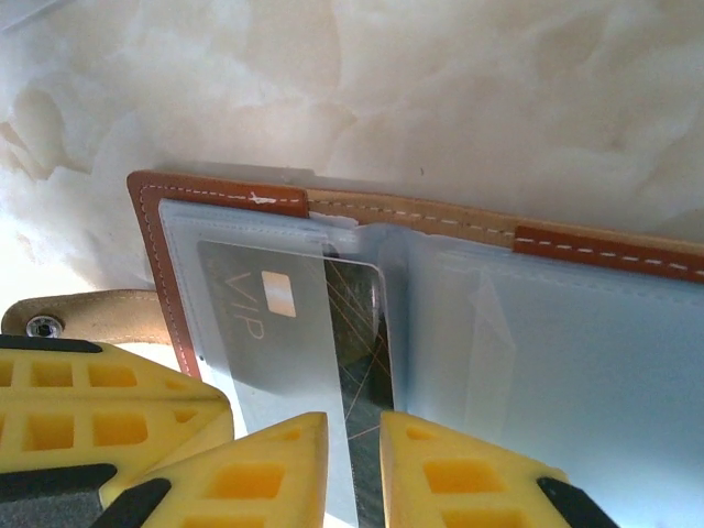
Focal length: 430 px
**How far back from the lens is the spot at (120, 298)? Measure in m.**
About 0.145m from the camera.

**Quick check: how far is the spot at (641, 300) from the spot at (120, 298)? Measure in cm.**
About 14.7cm, straight-line.

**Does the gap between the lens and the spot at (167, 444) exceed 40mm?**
yes

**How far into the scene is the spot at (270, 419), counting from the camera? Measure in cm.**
That's 13.1cm.

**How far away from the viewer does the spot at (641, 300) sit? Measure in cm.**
Approximately 7.1cm.

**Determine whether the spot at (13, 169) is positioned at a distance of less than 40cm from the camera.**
yes

